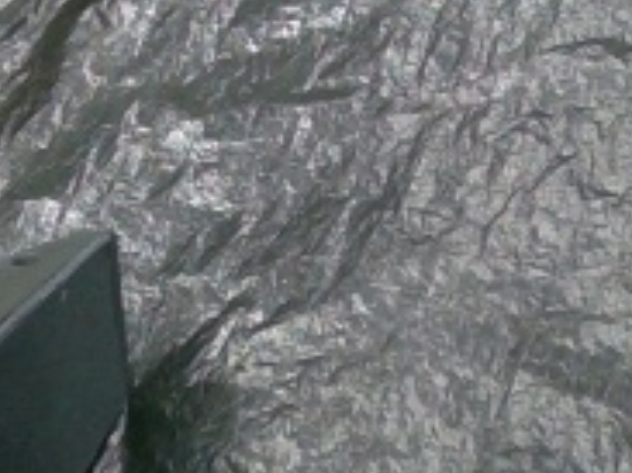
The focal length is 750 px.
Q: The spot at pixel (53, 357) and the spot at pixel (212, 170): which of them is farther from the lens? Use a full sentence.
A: Of the spot at pixel (53, 357) and the spot at pixel (212, 170), the one farther from the camera is the spot at pixel (212, 170).
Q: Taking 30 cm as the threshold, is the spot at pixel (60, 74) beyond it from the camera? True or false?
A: false
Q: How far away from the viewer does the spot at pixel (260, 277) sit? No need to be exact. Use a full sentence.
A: The photo places the spot at pixel (260, 277) at a depth of 11 cm.
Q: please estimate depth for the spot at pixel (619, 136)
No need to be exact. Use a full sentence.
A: The camera sees the spot at pixel (619, 136) at a depth of 11 cm.
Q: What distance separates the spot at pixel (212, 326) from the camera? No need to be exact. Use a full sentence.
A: In this image, the depth of the spot at pixel (212, 326) is roughly 11 cm.
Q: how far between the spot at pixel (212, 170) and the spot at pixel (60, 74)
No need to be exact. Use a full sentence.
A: Measured point to point, the spot at pixel (212, 170) and the spot at pixel (60, 74) are 3 cm apart.
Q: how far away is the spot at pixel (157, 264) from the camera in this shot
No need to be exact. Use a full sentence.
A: The spot at pixel (157, 264) lies at roughly 12 cm from the camera.
